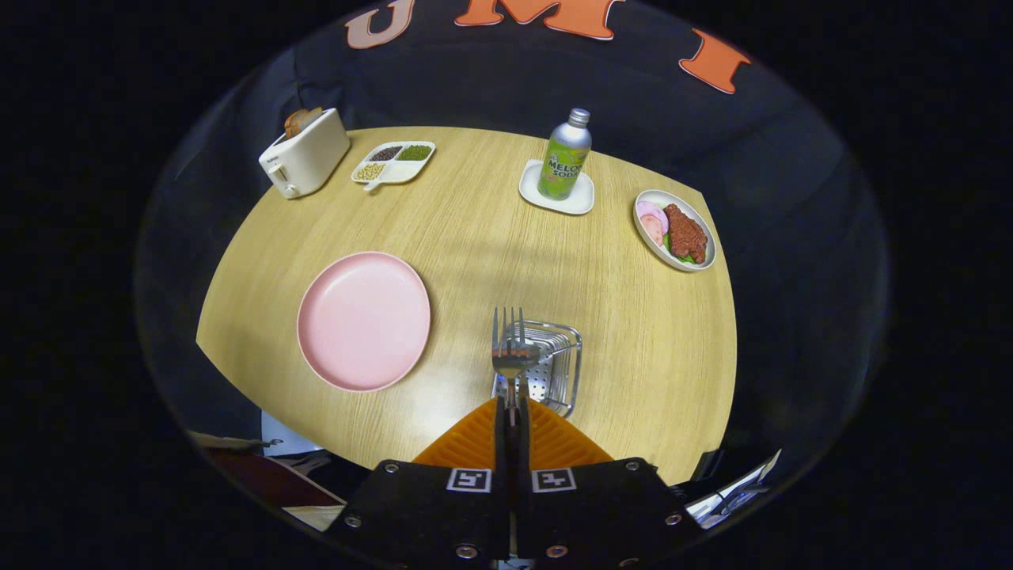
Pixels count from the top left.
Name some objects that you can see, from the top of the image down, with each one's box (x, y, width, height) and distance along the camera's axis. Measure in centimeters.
1. green bottle: [538, 108, 53, 92], 29.1 cm
2. white divided tray: [351, 141, 85, 51], 39.9 cm
3. brown fried meat: [663, 203, 45, 61], 38.3 cm
4. pink plate: [297, 252, 134, 140], 30.3 cm
5. metal wire basket: [491, 318, 91, 100], 29.7 cm

